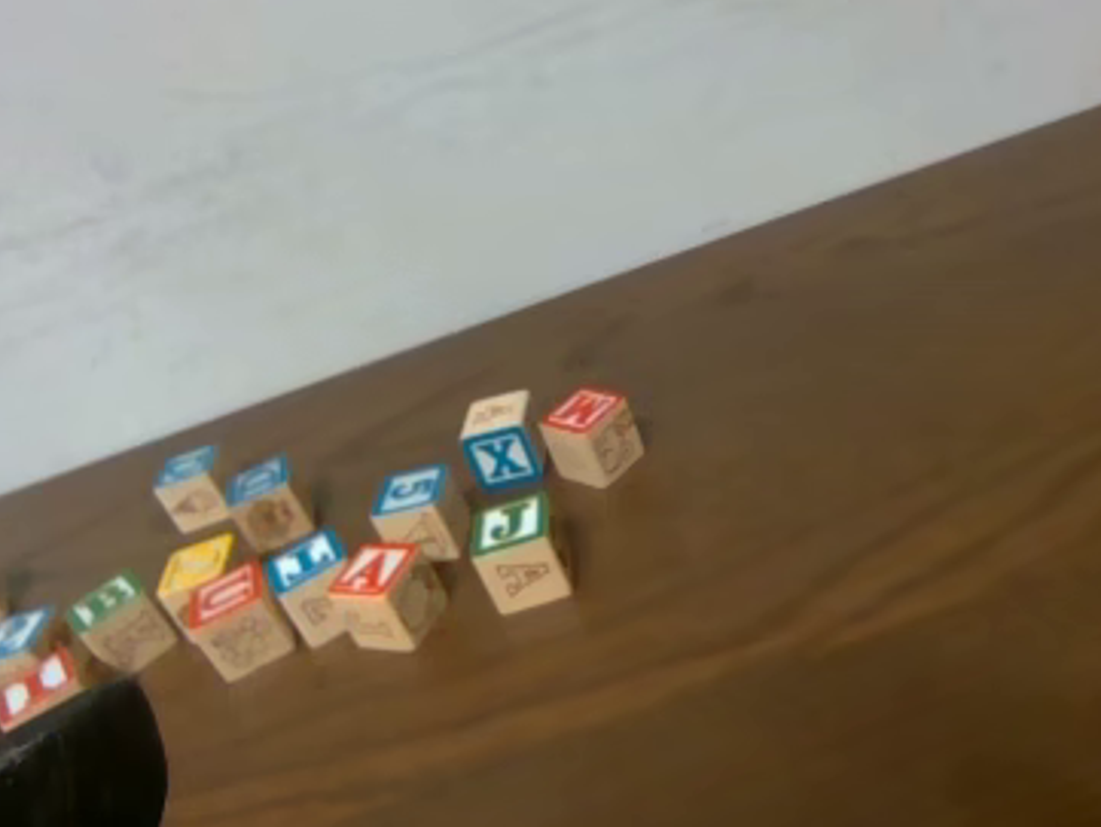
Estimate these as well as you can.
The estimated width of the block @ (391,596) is 4cm.
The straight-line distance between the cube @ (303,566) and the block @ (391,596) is 5cm.
